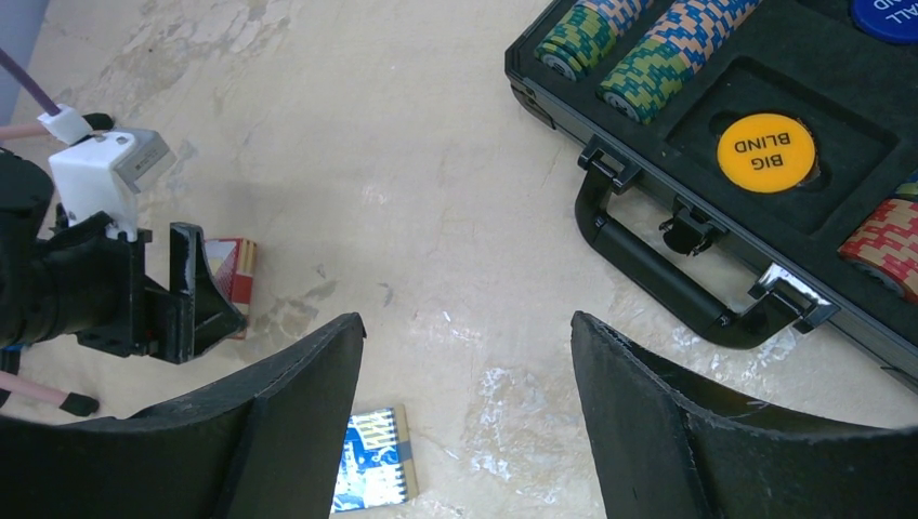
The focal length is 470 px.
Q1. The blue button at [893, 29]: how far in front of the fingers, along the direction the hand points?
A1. Roughly 177 millimeters.

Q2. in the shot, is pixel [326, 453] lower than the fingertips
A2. Yes.

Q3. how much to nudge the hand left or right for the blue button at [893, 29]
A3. 228 millimeters right or so.

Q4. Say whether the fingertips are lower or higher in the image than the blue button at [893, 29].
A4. In the image, the fingertips appear lower than the blue button at [893, 29].

